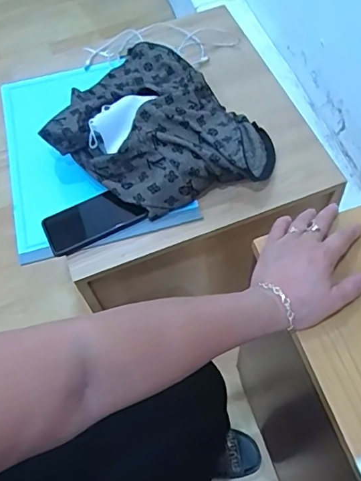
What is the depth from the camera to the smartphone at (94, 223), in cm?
79.9
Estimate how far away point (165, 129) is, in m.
0.789
